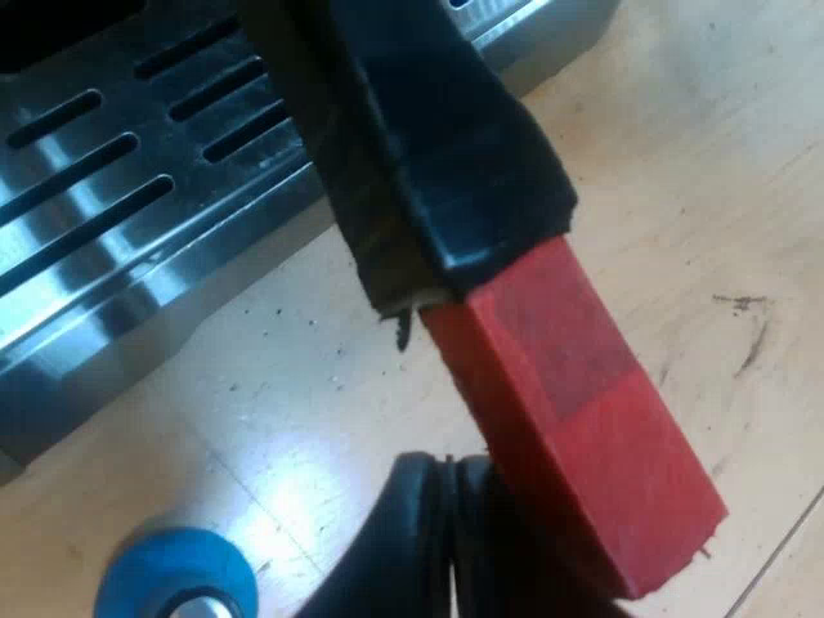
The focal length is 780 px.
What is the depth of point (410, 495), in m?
0.099
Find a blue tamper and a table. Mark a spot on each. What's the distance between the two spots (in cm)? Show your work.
Blue tamper: pixel (174, 580), depth ≈ 23.7 cm
Table: pixel (695, 193), depth ≈ 39.8 cm
Difference across the image ≈ 25.8 cm
Depth difference = 39.8 - 23.7 = 16.1 cm
Total distance = sqrt(difference across the image^2 + depth difference^2) = sqrt(25.8^2 + 16.1^2) = 30.4 cm
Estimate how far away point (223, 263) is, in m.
0.242
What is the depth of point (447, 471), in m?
0.108
